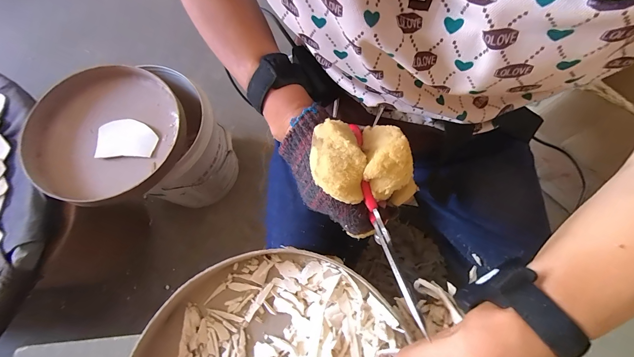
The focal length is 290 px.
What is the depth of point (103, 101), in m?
0.547
